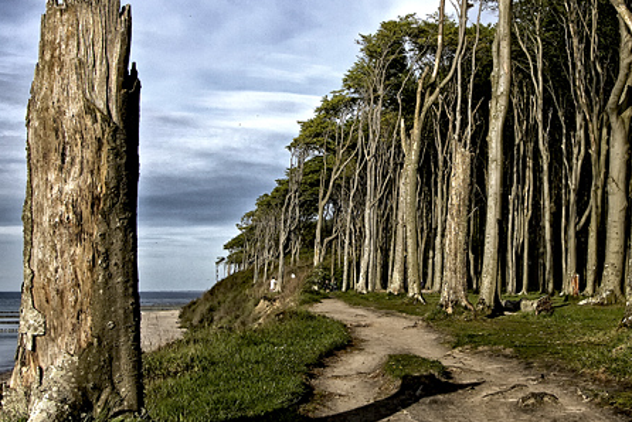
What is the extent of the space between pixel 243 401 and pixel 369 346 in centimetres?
580

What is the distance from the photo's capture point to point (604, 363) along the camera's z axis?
9.19 metres

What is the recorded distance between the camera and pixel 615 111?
60.6 feet

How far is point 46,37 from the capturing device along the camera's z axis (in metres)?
5.29

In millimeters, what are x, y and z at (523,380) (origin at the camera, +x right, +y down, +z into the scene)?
(2516, 2050, 8946)

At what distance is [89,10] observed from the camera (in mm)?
5192

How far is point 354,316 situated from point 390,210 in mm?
29001

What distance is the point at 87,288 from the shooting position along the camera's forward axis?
5.14 m

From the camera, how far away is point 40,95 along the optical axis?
5249mm

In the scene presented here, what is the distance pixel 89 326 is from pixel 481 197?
40.9 metres

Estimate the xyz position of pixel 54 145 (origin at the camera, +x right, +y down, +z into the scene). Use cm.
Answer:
(-168, -45, 520)

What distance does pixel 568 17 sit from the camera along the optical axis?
24626 millimetres

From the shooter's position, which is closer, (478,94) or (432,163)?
(478,94)

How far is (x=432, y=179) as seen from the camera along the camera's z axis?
43222 millimetres

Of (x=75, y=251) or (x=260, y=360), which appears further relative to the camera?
(x=260, y=360)

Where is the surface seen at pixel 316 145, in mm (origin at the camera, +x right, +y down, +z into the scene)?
(134, -4225, 47889)

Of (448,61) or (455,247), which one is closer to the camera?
(455,247)

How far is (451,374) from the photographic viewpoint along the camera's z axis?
9.45 metres

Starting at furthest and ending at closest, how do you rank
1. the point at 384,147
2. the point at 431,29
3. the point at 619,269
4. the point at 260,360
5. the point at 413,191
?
the point at 384,147
the point at 431,29
the point at 413,191
the point at 619,269
the point at 260,360

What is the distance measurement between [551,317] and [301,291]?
13884 mm

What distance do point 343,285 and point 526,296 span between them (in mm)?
17321

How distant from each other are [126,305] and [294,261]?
46475mm

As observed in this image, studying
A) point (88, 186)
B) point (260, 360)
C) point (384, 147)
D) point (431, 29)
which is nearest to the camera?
point (88, 186)
